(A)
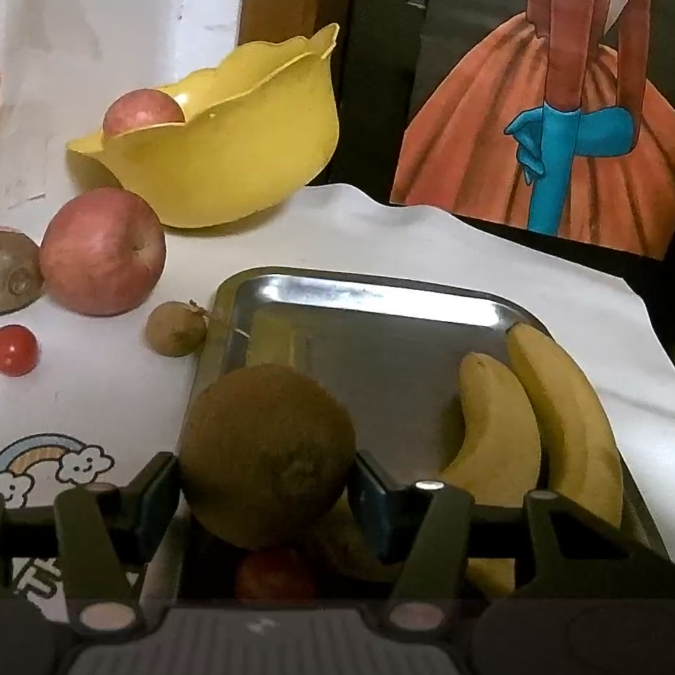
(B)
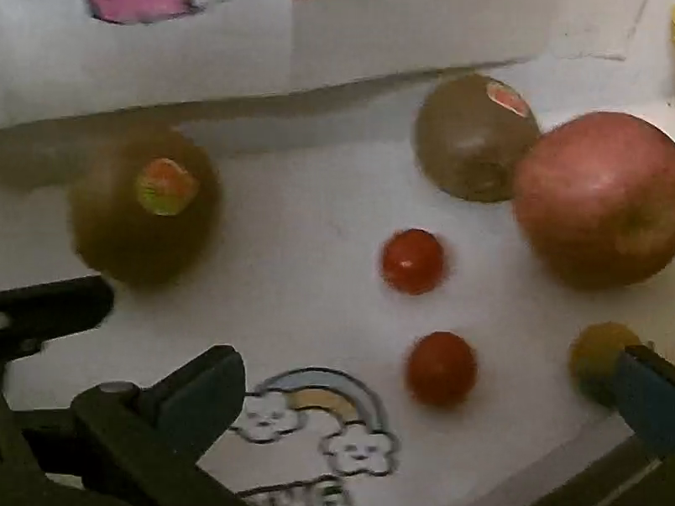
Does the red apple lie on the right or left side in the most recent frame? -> right
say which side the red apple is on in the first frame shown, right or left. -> left
